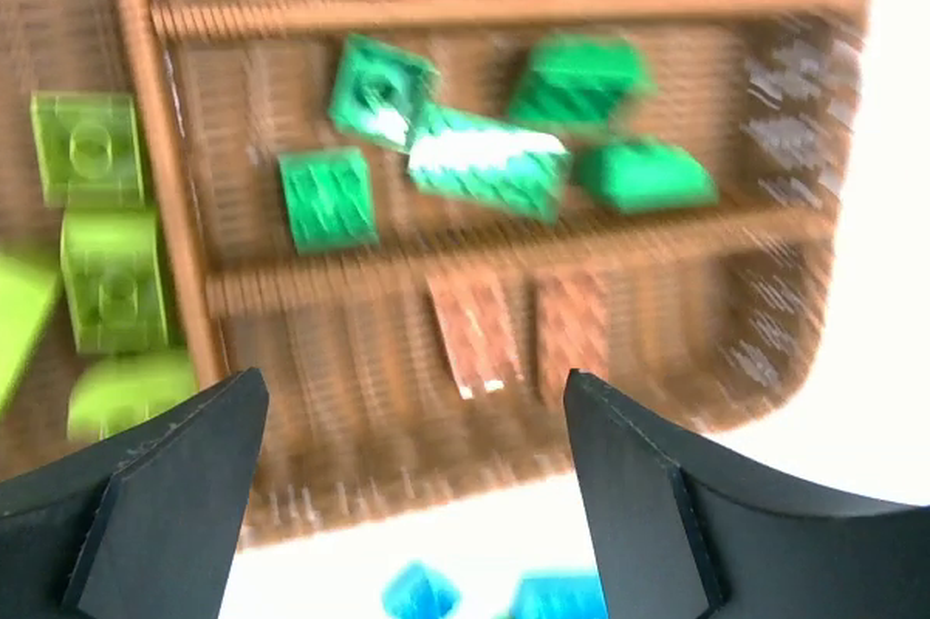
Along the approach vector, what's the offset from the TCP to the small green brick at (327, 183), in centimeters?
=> 11.1 cm.
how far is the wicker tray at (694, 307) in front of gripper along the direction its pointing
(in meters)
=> 0.130 m.
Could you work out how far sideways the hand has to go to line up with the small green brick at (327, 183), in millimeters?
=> Left 37 mm.
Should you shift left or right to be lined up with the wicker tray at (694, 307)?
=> Right.
